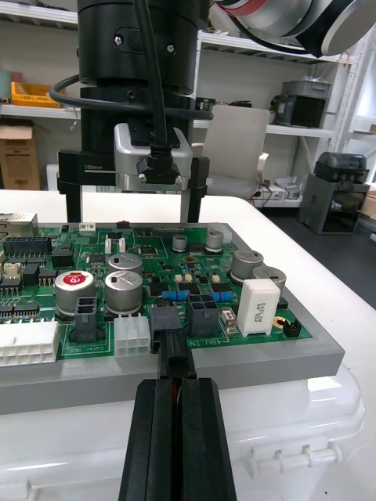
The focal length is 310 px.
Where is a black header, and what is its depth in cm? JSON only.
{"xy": [165, 318], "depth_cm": 13.3}
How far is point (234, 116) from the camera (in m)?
2.22
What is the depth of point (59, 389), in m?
0.11
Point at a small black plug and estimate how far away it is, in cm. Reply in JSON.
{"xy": [174, 351], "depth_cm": 11.3}
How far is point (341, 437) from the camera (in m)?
0.16
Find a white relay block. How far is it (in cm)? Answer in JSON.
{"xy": [258, 305], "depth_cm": 13.4}
